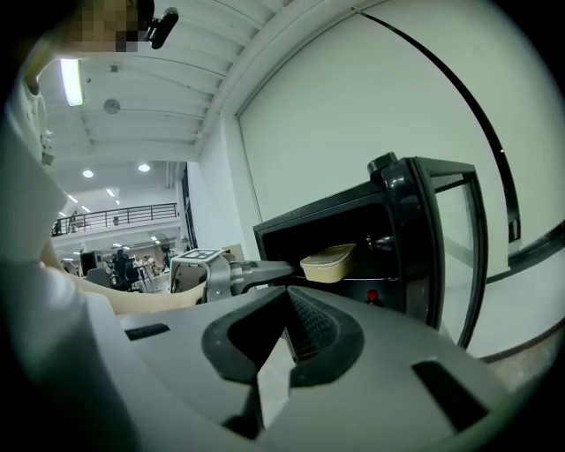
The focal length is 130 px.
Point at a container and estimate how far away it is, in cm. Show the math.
Location: (329, 261)
Opposite edges: (305, 276), (353, 256)
Apparent size = √((353 - 305)² + (276 - 256)²) = 52 px
Actual size ≈ 12.3 cm
Distance from the camera = focal length × actual size / apparent size = 130 × 12.3 / 52 = 30.8 cm
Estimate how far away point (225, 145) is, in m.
1.261
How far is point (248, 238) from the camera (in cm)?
120.9
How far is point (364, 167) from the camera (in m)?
0.661
